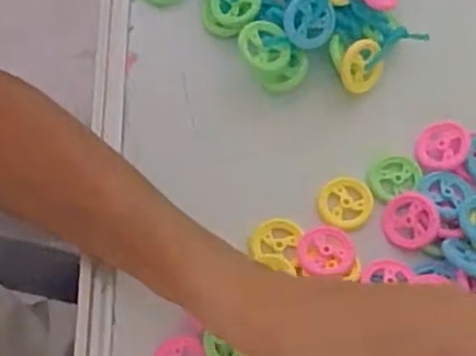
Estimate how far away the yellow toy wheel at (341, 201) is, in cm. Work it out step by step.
Opposite edges: (316, 204), (374, 204)
Real size: about 3.2 cm
Apparent size = 374 - 316 = 58 px
Focal length: about 720 px
Distance from the camera = focal length * real size / apparent size = 720 * 3.2 / 58 = 39.7 cm
